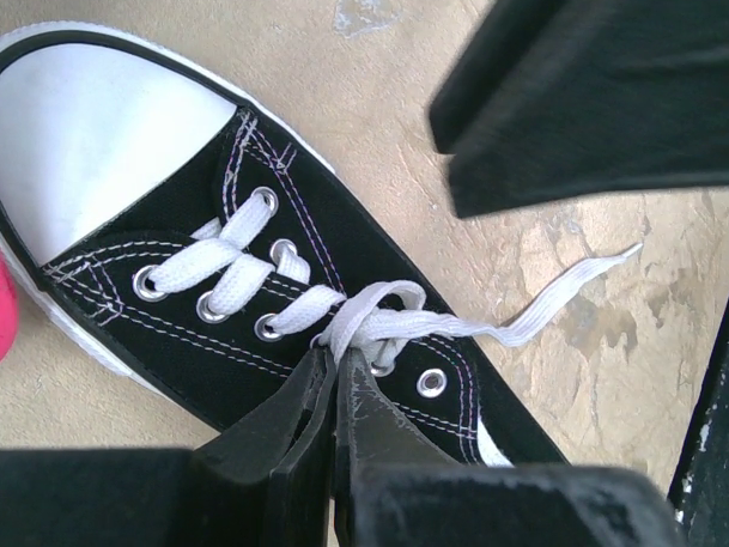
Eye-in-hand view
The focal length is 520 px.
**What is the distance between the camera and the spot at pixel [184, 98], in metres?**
0.144 m

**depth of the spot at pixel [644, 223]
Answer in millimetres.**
262 mm

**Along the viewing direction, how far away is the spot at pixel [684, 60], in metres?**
0.074 m

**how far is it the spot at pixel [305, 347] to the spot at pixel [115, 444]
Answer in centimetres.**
6.8 cm

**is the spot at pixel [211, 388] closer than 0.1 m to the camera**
No

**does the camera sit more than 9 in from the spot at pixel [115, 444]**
No

